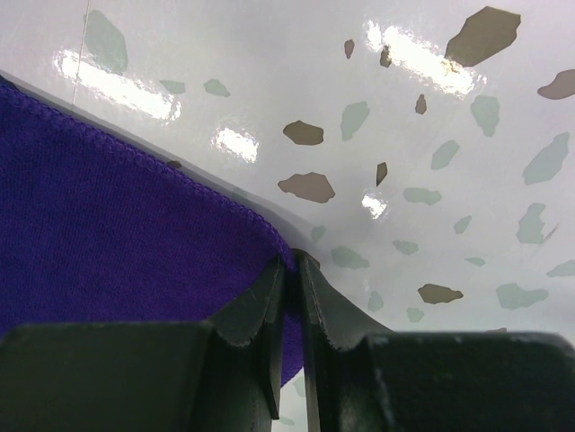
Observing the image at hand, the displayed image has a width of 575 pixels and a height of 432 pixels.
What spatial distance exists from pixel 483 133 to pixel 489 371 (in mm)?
109

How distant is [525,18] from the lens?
102 mm

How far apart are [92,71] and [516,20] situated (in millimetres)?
134

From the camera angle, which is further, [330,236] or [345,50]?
[330,236]

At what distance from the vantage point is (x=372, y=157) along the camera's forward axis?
0.126m

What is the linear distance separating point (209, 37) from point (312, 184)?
59 millimetres

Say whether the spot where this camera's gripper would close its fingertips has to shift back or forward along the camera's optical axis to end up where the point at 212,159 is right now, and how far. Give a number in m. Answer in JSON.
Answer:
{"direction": "back", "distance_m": 0.019}

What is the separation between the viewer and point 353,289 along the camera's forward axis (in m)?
0.157

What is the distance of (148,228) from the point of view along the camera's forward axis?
0.476 feet

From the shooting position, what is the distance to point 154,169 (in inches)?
5.15

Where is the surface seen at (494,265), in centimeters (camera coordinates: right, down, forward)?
(8.3, 1.8, 14.6)

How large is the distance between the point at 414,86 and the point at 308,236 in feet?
0.219

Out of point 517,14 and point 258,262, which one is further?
point 258,262

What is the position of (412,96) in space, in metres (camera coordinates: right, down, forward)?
(0.039, -0.041, 0.115)

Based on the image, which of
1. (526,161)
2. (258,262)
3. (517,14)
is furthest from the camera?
(258,262)

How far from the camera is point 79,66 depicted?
0.116m

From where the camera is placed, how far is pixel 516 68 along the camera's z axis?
0.109 meters

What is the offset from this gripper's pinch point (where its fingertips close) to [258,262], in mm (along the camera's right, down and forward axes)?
(-14, 0, 3)

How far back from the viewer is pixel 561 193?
0.129 m

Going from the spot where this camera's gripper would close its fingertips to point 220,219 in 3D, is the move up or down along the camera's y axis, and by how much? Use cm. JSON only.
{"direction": "up", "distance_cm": 1.9}

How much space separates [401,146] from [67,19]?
11.5cm

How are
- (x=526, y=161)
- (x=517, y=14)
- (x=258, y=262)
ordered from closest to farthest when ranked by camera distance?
(x=517, y=14) → (x=526, y=161) → (x=258, y=262)

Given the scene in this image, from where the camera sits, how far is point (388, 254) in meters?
0.146

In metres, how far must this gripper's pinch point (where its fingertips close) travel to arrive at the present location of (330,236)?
0.021

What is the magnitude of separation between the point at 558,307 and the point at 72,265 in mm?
218

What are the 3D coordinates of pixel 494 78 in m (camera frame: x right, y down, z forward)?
(0.063, -0.045, 0.111)
